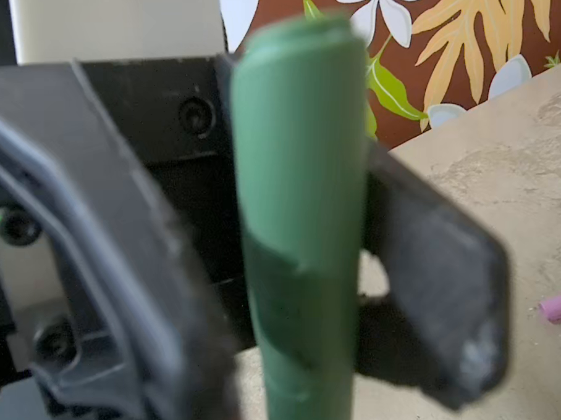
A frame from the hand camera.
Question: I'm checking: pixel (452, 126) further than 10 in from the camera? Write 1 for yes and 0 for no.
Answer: 1

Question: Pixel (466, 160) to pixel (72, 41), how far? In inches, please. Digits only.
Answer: 19.4

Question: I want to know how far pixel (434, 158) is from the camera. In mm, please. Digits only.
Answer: 545

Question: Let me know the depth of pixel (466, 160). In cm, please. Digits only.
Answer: 50.9

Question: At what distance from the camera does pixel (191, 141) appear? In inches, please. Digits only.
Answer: 3.9

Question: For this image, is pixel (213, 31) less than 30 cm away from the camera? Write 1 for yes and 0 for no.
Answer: 1

